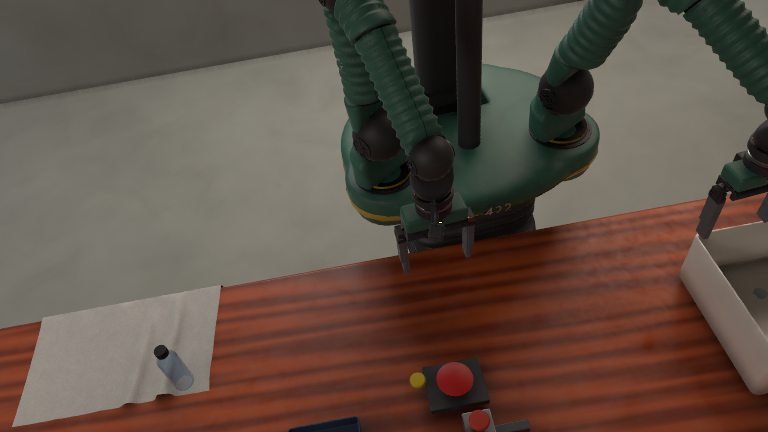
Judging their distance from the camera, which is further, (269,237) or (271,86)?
(271,86)

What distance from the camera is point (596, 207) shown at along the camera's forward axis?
2355 millimetres

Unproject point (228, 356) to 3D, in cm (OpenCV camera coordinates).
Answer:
(-32.3, 29.2, 120.8)

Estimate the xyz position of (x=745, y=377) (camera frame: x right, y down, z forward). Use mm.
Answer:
(648, 290, 1043)

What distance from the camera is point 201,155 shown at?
285.4 centimetres

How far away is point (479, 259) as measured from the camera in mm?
1304

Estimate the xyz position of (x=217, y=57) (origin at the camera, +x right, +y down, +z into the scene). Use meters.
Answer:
(-0.961, -0.915, 3.358)

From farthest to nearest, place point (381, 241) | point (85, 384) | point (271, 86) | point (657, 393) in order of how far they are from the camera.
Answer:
point (271, 86) > point (381, 241) > point (85, 384) > point (657, 393)

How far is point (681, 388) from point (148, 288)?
1952 mm

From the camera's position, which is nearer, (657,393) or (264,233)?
(657,393)

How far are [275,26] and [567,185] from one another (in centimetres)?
186.1

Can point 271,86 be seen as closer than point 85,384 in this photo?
No

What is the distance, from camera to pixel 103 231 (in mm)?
2573

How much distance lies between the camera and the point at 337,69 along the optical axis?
3229mm

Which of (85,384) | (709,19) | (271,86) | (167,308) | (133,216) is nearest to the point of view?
(709,19)

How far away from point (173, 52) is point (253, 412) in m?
2.71

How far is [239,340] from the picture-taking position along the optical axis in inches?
48.46

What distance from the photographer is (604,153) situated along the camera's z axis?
2.56m

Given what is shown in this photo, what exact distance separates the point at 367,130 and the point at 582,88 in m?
0.43

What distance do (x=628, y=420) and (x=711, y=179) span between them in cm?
171.2

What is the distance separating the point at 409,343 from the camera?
1.18m

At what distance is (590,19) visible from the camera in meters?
1.00

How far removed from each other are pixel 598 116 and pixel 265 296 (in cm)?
201.5
